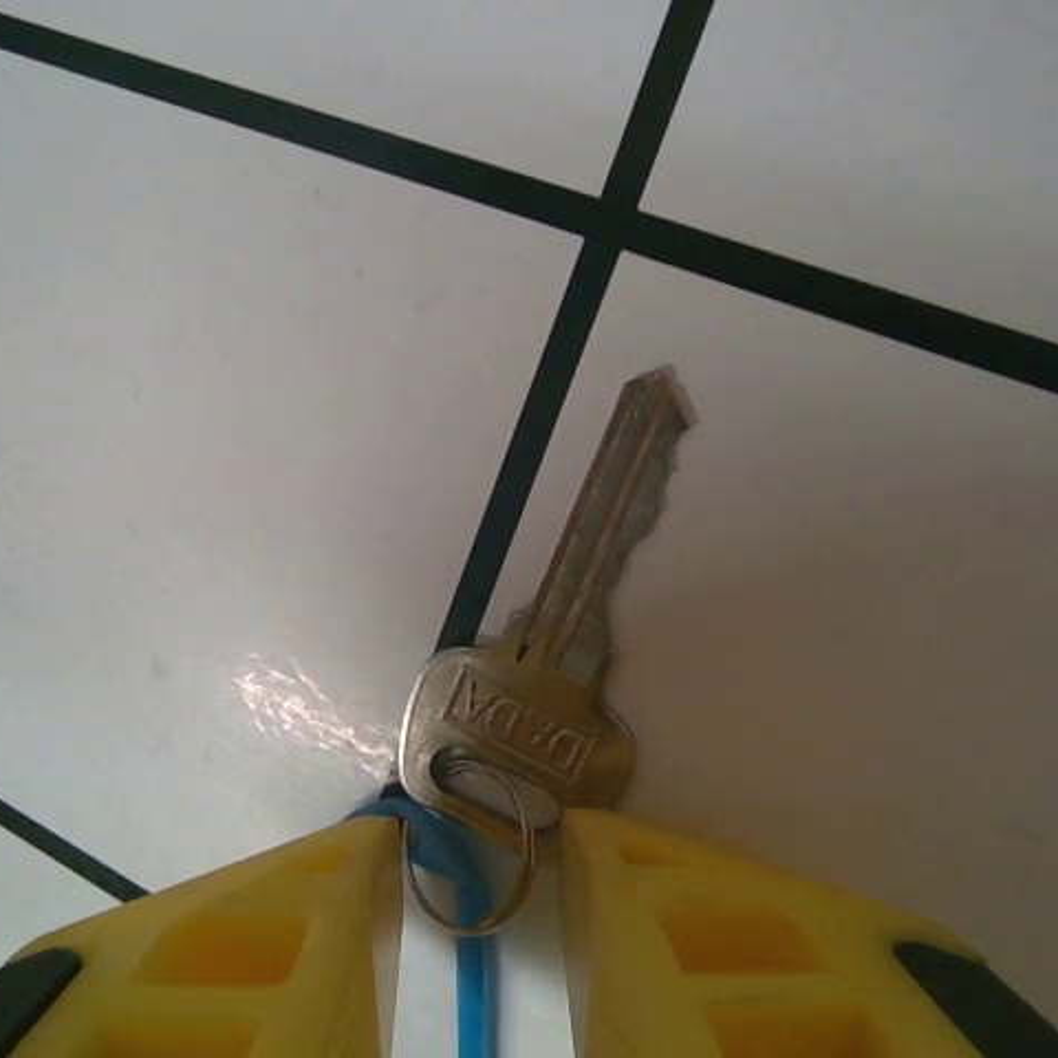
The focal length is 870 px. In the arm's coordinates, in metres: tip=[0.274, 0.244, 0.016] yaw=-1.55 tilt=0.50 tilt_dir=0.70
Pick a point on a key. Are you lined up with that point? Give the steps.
Key: at (512, 704)
Spot straight below the gripper: (490, 844)
Gap right in the picture ≈ 0.003 m
Gap up in the picture ≈ 0.016 m
Picture right, in the arm's axes = (cos(yaw), sin(yaw)) = (cos(-1.55), sin(-1.55)) = (0.021, -1.000)
Picture up, in the arm's axes = (-sin(yaw), cos(yaw)) = (1.000, 0.021)
Move = gap right × picture right + gap up × picture up = 0.003 × (0.021, -1.000) + 0.016 × (1.000, 0.021) = (0.016, -0.003) m
Target = tip + move = (0.274, 0.244) + (0.016, -0.003) = (0.290, 0.241) m
Length of the move = √(0.016² + (-0.003)²) = 0.016 m
Lined up (within 0.02 m)? 0.016 < 0.02, so yes
